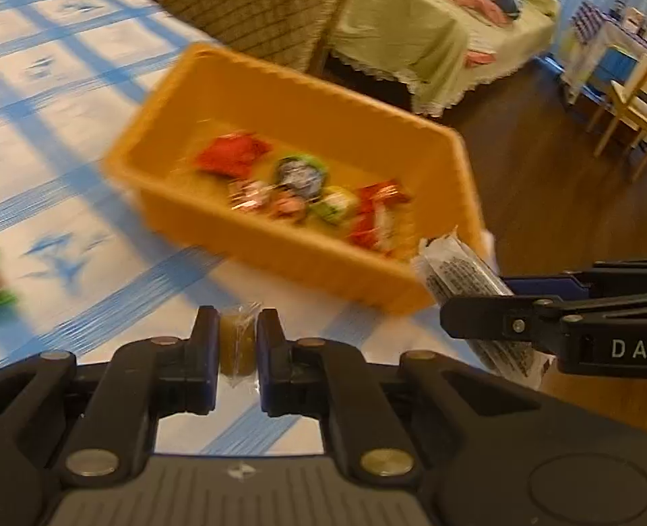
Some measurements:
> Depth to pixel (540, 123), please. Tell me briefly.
Looking through the camera, pixel (540, 123) is about 2919 millimetres away.
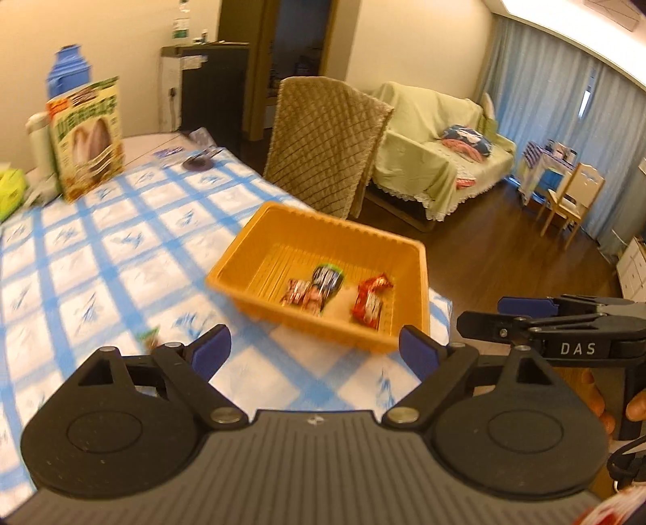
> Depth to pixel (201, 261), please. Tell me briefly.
Looking through the camera, pixel (201, 261) is about 451 millimetres away.
